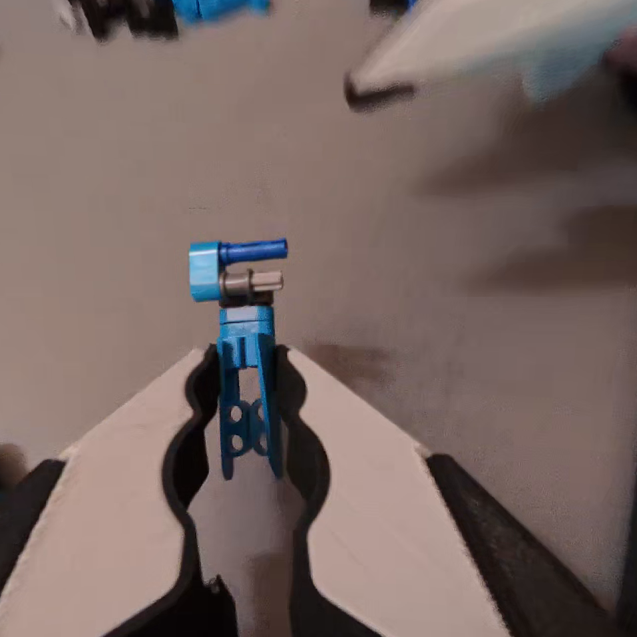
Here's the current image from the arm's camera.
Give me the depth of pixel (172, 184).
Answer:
Around 22.6 cm.
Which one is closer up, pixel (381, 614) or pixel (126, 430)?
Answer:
Pixel (381, 614).
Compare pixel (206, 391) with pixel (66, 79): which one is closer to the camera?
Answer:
Pixel (206, 391).
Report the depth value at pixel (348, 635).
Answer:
Around 6.4 cm.
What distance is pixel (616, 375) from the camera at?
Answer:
Around 19.7 cm.
